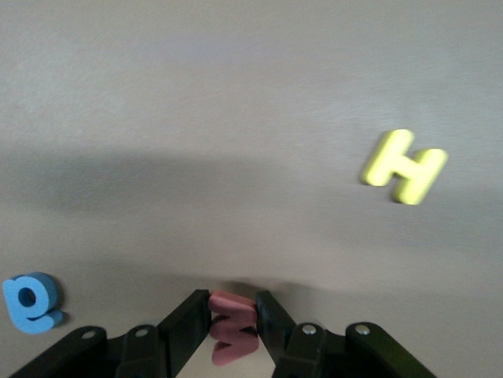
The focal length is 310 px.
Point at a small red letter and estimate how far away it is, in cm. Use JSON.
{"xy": [233, 327], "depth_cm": 14.3}
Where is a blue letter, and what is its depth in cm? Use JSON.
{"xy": [31, 302], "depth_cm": 16.9}
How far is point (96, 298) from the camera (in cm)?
17.2
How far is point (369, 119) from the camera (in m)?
0.159
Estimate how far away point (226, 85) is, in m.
0.158
